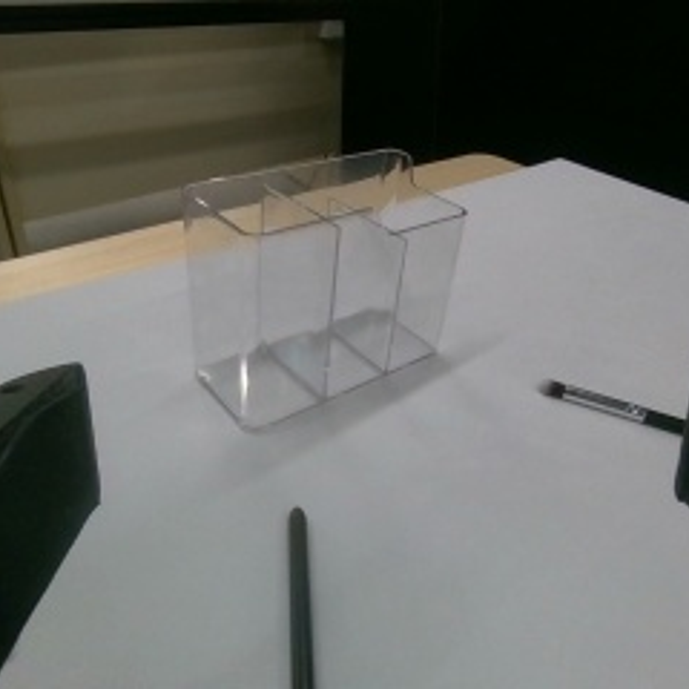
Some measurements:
Planning a pinch grasp: is the organizer narrower than the 0.062 metres finger gap? Return JSON. Answer: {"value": false}
What is the depth value of the organizer? I need it in m. Return JSON. Answer: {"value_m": 0.255}
